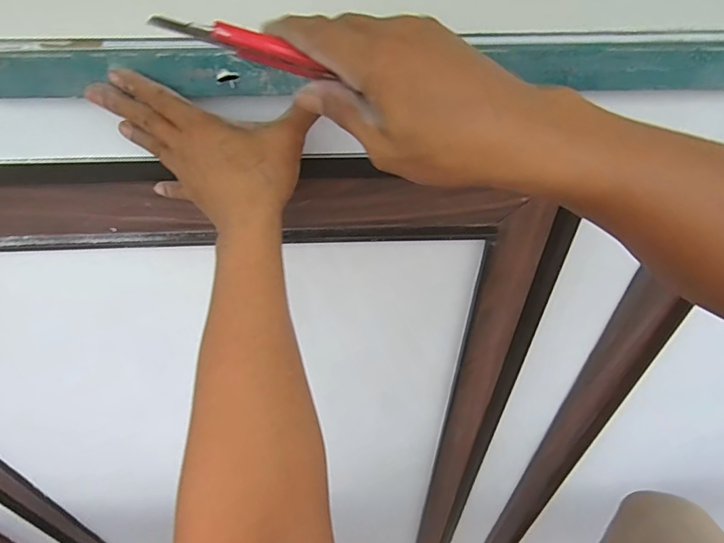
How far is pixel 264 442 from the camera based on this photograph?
0.814 feet

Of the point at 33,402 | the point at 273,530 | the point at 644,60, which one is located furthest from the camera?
the point at 33,402

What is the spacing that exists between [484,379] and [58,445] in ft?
2.699

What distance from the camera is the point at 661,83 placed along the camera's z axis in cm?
36.5

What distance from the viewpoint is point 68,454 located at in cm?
88.9

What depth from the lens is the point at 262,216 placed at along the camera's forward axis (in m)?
0.320

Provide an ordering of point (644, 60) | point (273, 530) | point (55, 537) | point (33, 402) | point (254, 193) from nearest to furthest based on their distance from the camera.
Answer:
1. point (273, 530)
2. point (254, 193)
3. point (644, 60)
4. point (33, 402)
5. point (55, 537)

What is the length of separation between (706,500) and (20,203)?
161.3 cm

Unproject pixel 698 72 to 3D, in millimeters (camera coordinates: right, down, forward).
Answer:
(280, -165, 361)

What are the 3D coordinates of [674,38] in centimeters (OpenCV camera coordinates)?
(25.6, -19.1, 35.6)

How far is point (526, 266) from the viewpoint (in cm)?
55.2

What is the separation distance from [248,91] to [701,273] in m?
0.345

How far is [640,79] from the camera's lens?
0.364m

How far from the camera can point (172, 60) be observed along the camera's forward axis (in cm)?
34.5

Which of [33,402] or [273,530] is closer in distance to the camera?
[273,530]

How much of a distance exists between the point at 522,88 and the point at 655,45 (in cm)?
22.1

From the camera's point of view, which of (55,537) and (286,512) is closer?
(286,512)

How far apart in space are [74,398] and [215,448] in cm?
78.9

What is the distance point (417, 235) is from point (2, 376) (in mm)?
735

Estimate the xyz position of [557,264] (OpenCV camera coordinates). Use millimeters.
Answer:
(237, -9, 529)

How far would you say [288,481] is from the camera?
0.813 ft

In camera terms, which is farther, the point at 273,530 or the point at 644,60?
the point at 644,60

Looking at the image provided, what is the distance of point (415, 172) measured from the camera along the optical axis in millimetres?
241
